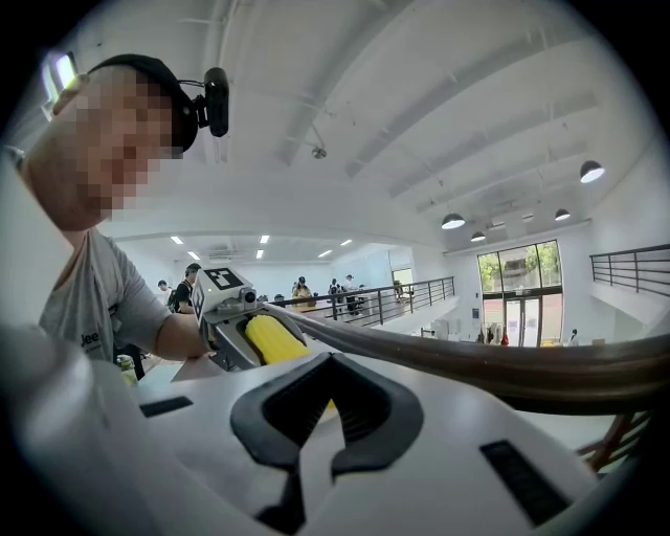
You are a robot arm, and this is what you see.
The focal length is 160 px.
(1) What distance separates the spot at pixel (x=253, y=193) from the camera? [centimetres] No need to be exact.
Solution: Approximately 214 centimetres.
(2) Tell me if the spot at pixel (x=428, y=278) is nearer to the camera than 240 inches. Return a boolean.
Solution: True
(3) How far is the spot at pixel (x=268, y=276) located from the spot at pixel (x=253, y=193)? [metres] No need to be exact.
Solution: Approximately 4.01 metres.
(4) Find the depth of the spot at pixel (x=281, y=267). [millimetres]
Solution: Approximately 5893 millimetres.
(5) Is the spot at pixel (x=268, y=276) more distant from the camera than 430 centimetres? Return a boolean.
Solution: True
